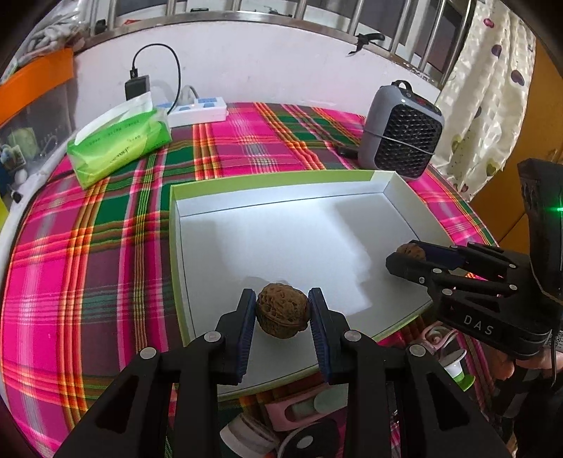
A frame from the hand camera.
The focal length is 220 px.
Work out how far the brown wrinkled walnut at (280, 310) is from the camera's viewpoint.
around 10.6 centimeters
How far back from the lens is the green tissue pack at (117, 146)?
around 18.8 centimeters
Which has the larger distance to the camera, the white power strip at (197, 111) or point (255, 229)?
the white power strip at (197, 111)
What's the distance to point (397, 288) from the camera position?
around 16.6 centimeters
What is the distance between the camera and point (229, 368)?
around 6.5 centimeters
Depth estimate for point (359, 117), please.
around 48.6 centimeters
